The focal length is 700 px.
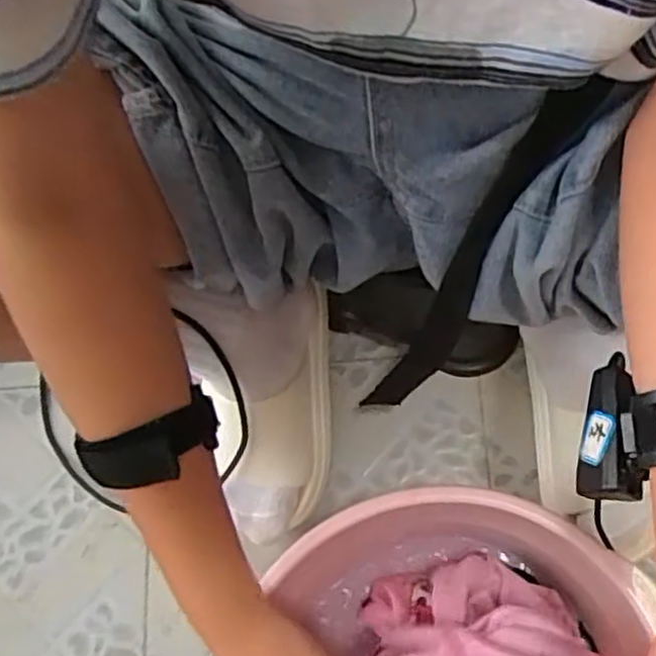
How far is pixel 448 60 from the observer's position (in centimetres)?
29.4

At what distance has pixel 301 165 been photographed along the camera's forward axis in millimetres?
393

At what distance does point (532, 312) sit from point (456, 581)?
0.201 meters

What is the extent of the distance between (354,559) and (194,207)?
0.979 feet

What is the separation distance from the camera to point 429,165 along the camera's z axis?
0.363 m

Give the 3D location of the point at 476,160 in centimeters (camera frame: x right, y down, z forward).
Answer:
(7.8, -8.6, 36.2)

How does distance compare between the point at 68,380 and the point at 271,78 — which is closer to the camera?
the point at 68,380

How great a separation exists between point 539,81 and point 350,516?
0.309 metres

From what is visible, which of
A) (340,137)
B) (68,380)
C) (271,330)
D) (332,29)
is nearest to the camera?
(332,29)

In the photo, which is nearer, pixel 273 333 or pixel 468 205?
pixel 468 205

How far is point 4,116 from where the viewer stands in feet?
1.005

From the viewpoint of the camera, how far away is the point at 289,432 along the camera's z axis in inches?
22.62

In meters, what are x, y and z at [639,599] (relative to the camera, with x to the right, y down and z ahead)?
(0.207, 0.182, 0.431)

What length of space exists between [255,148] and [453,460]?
35.0 cm

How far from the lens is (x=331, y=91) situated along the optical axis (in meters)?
0.358

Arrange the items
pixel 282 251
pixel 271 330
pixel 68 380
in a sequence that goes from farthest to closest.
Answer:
pixel 271 330, pixel 282 251, pixel 68 380

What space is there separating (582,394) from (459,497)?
0.434ft

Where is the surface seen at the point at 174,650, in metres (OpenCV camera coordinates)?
(-0.124, 0.269, 0.596)

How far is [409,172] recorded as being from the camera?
0.368m

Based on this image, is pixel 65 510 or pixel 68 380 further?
pixel 65 510

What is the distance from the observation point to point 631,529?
1.759 ft

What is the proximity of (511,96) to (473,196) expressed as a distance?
2.44 inches

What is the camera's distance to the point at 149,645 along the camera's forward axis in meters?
0.597
